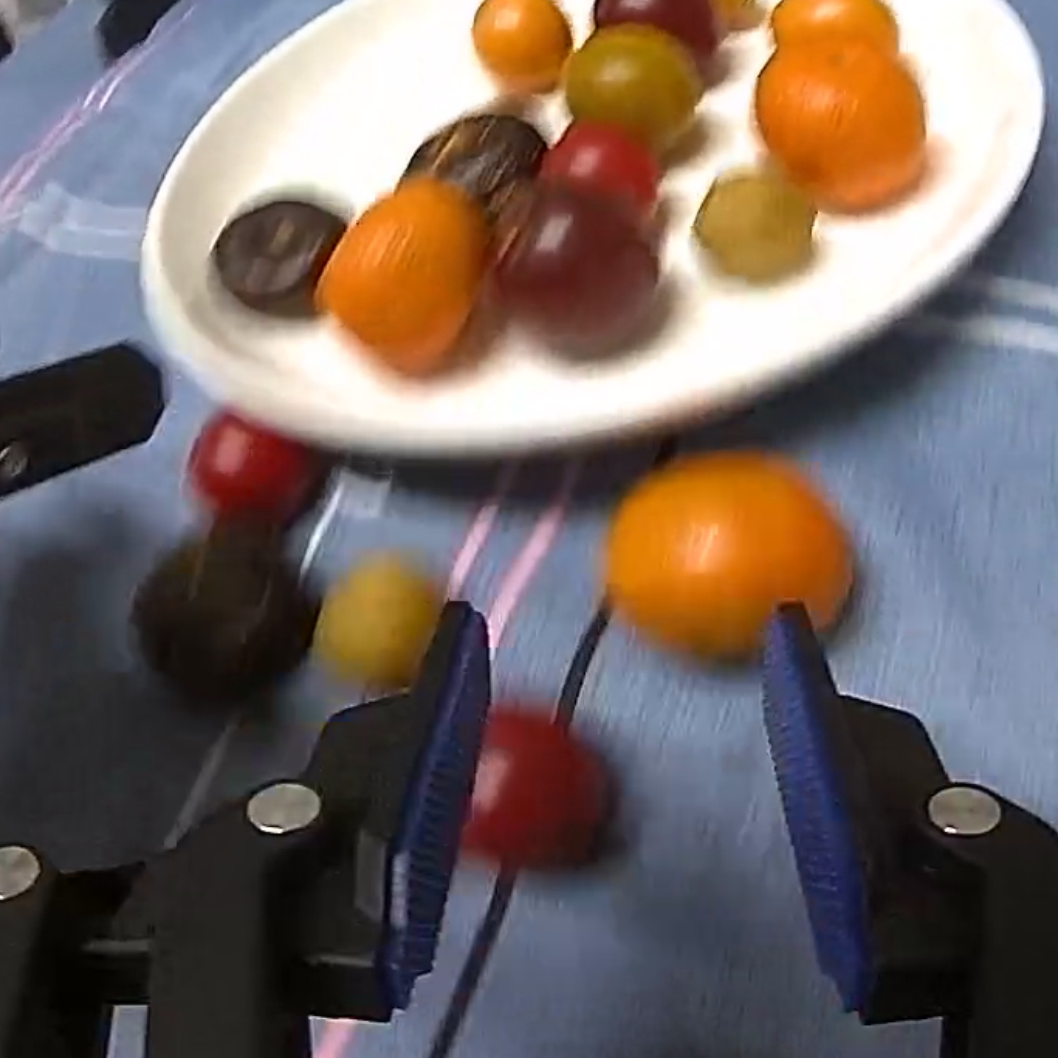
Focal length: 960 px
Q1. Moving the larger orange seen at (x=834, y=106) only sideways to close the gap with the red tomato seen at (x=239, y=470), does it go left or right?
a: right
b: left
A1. b

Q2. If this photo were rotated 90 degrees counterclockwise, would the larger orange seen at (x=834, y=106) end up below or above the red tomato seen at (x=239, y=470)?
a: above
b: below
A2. a

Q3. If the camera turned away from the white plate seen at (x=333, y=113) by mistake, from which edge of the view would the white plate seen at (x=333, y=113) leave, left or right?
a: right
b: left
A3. b

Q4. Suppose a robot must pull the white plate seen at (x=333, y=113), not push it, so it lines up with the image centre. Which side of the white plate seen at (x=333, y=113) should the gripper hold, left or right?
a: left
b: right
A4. b

